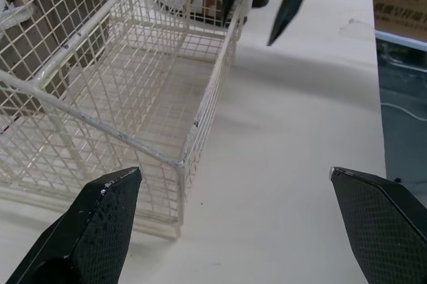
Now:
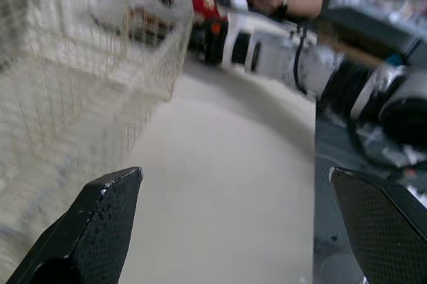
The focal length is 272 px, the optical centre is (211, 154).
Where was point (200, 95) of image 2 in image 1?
[262, 55]
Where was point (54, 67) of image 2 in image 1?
[135, 51]
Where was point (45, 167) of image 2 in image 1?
[152, 132]
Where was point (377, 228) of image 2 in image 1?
on the gripper
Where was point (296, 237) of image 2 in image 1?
hidden
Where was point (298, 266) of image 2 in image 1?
hidden
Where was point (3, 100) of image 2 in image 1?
[107, 84]
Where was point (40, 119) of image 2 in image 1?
[138, 96]
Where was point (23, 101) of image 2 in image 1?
[121, 83]
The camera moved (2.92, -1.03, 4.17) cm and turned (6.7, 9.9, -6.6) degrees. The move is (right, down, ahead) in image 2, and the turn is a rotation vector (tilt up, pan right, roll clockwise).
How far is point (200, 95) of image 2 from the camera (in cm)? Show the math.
Same point in image 1: (262, 55)
Lens distortion: small
Corrected for the turn = (262, 55) rotated by (-6.7, -9.9, 6.6) degrees = (222, 95)
Shift in x = 222 - 200 = 22 px
Pixels from centre = 222 - 211 = 11 px
Depth = (focal length * move right - pixels from centre * move ahead) / shift = (272 * 2.92 - 11 * 4.17) / 22 = (794.24 - 45.87) / 22 = 748.37 / 22 = 34.0 cm
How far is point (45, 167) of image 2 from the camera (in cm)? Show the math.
Same point in image 1: (152, 132)
Lens distortion: small
Corrected for the turn = (152, 132) rotated by (-6.7, -9.9, 6.6) degrees = (102, 154)
Shift in x = 102 - 45 = 57 px
Pixels from centre = 102 - 211 = -109 px
Depth = (focal length * move right - pixels from centre * move ahead) / shift = (272 * 2.92 - (-109) * 4.17) / 57 = (794.24 - (-454.53)) / 57 = 1248.77 / 57 = 21.9 cm
